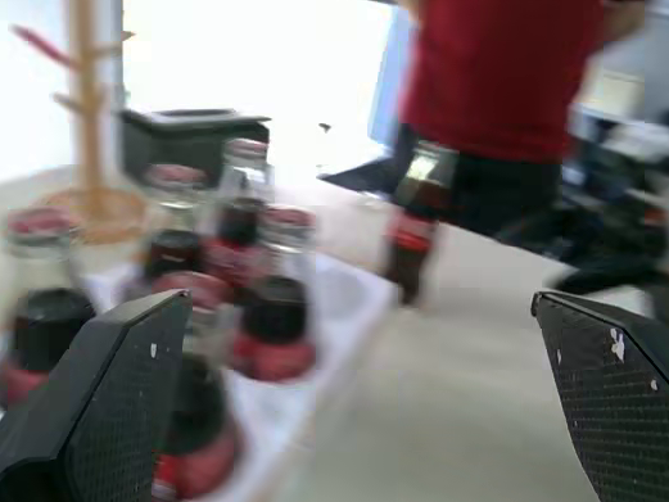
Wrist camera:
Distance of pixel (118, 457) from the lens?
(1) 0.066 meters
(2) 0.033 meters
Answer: 1
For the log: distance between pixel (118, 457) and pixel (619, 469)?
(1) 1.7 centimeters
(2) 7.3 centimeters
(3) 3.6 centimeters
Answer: 2
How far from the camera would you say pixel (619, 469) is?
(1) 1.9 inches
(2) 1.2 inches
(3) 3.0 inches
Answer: 3
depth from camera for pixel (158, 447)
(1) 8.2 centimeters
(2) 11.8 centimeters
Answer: 1
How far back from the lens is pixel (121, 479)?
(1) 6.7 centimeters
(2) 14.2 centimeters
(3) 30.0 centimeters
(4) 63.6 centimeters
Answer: 1
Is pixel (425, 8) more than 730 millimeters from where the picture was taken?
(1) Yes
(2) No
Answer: 1
